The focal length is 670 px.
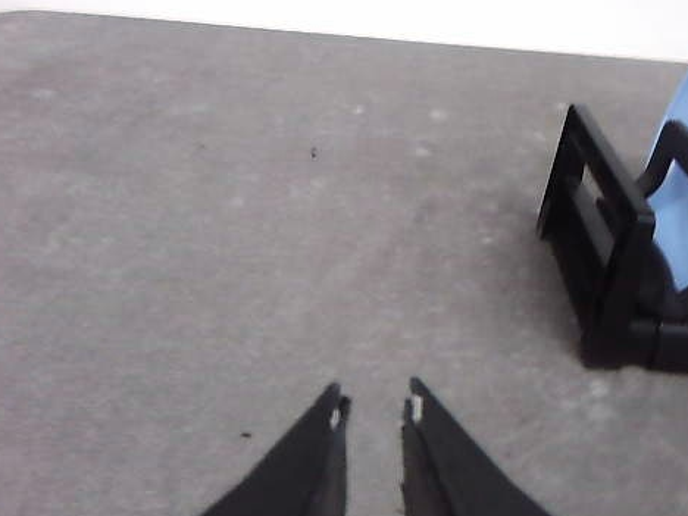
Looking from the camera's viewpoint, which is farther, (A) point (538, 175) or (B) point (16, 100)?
(B) point (16, 100)

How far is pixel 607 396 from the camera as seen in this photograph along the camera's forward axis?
0.945ft

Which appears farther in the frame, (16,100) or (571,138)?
(16,100)

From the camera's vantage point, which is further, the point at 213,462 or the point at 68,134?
the point at 68,134

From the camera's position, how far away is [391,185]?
17.16 inches

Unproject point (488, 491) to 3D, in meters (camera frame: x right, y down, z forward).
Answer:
(0.019, 0.030, 0.087)

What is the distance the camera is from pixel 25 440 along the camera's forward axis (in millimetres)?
254

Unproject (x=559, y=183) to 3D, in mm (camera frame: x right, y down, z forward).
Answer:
(123, -43, 374)

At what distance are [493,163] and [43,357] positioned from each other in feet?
1.03

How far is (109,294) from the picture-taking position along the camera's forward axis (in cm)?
32.6

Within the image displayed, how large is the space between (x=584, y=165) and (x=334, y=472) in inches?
11.79

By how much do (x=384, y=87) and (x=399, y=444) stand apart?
39.5cm

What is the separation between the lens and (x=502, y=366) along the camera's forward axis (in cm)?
29.9

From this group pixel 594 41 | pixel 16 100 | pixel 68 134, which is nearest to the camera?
pixel 68 134

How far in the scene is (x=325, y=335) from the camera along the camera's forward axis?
1.016ft

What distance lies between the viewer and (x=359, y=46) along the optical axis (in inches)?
26.84

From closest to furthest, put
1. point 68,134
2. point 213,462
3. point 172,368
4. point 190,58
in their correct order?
point 213,462, point 172,368, point 68,134, point 190,58

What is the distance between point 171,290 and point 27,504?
122mm

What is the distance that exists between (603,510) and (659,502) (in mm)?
23

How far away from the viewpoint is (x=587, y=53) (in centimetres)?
69.9

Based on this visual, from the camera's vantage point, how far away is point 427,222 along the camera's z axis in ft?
1.31

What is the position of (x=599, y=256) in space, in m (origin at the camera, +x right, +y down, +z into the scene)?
(0.117, -0.001, 0.301)

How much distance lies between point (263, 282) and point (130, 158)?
0.16 m
